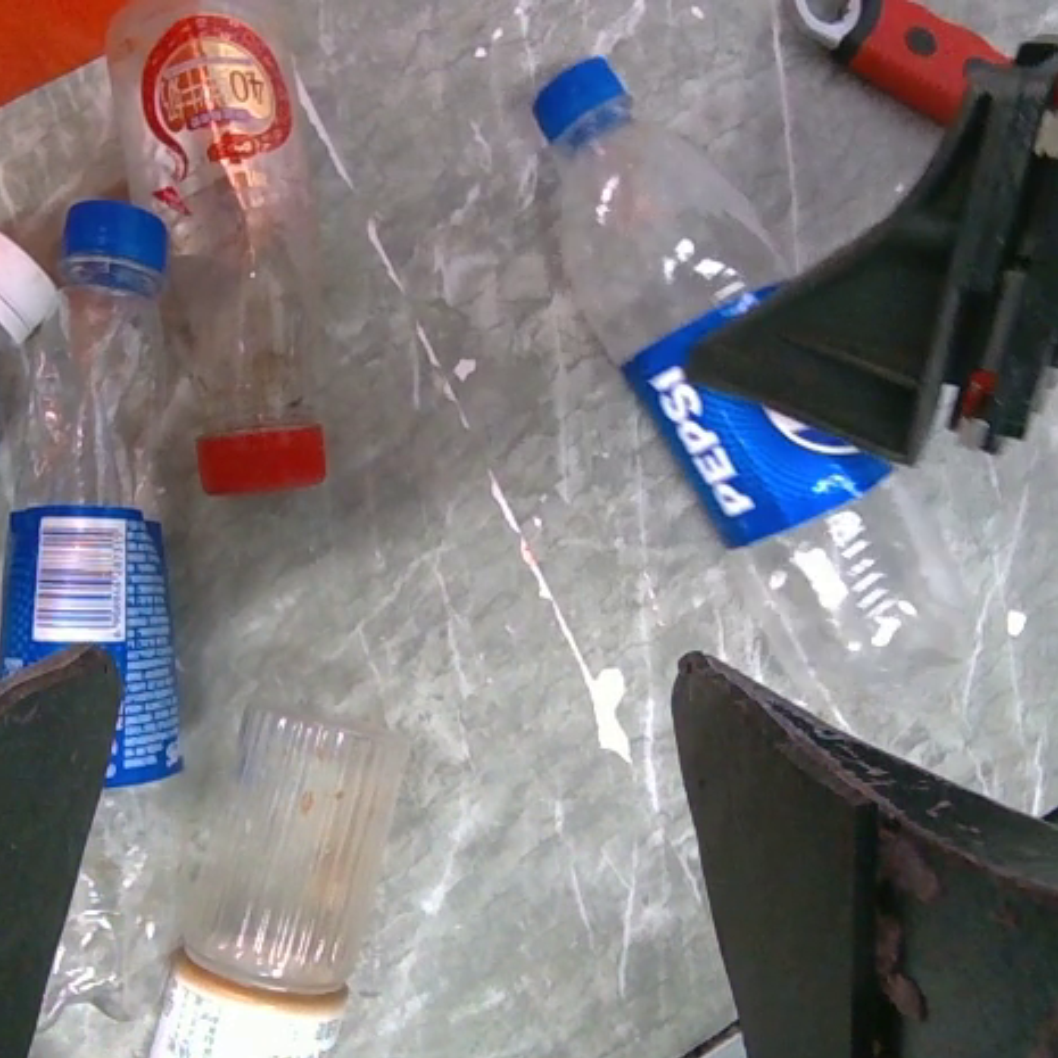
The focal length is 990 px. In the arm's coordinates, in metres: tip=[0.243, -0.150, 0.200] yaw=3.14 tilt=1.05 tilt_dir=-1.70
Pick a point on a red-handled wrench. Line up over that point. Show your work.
Red-handled wrench: pixel (913, 67)
Spot straight below the gripper: (291, 681)
Gap right in the picture: about 0.237 m
Gap up in the picture: about 0.245 m
Picture right, in the arm's axes = (cos(yaw), sin(yaw)) = (cos(3.14), sin(3.14)) = (-1.000, 0.002)
Picture up, in the arm's axes = (-sin(yaw), cos(yaw)) = (-0.002, -1.000)
Move = gap right * picture right + gap up * picture up = 0.237 * (-1.000, 0.002) + 0.245 * (-0.002, -1.000) = (-0.237, -0.245) m
New position = tip + move = (0.243, -0.150) + (-0.237, -0.245) = (0.006, -0.395) m
Length of the move = sqrt((-0.237)^2 + (-0.245)^2) = 0.341 m
Lined up to begin with (within 0.02 m)? 0.341 >= 0.02, so no
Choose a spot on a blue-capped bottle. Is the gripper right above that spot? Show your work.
Blue-capped bottle: pixel (672, 260)
Spot straight below the gripper: (291, 681)
Gap right in the picture: about 0.138 m
Gap up in the picture: about 0.159 m
Picture right, in the arm's axes = (cos(yaw), sin(yaw)) = (cos(3.14), sin(3.14)) = (-1.000, 0.002)
Picture up, in the arm's axes = (-sin(yaw), cos(yaw)) = (-0.002, -1.000)
Move = gap right * picture right + gap up * picture up = 0.138 * (-1.000, 0.002) + 0.159 * (-0.002, -1.000) = (-0.138, -0.159) m
New position = tip + move = (0.243, -0.150) + (-0.138, -0.159) = (0.105, -0.309) m
Length of the move = sqrt((-0.138)^2 + (-0.159)^2) = 0.211 m
Lined up (within 0.02 m)? 0.211 >= 0.02, so no
